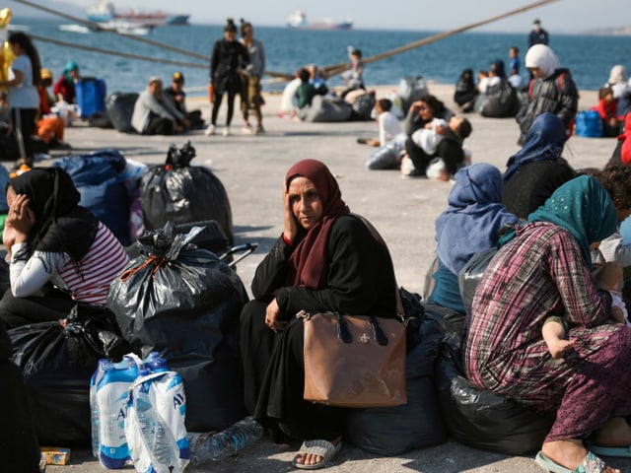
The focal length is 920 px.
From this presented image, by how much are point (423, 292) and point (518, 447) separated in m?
1.94

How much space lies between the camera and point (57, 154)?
1252 cm

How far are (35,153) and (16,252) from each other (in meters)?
8.06

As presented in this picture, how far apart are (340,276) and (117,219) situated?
12.5 feet

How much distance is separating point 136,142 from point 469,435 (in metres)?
10.5

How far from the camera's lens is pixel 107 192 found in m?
7.17

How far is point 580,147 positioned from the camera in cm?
1298

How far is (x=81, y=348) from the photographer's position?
13.1ft

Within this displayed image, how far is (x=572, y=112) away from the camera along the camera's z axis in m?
8.98

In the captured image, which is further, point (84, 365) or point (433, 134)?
point (433, 134)

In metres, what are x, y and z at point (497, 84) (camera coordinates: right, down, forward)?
(3.33, -2.79, 16.95)

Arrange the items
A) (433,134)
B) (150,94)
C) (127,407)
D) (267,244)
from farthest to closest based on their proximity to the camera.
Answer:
(150,94)
(433,134)
(267,244)
(127,407)

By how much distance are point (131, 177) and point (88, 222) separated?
294 cm

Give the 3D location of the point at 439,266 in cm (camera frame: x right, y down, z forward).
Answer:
(67, 16, 502)

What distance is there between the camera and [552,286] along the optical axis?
144 inches

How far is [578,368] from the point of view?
3611mm

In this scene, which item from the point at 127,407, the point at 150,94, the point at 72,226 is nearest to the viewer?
the point at 127,407

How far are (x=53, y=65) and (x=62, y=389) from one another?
170 ft

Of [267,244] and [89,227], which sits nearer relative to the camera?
[89,227]

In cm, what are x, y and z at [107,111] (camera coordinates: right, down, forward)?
(-338, -203, 1504)

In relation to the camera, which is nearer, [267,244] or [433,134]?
[267,244]

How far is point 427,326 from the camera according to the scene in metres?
4.15

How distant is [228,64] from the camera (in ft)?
44.7
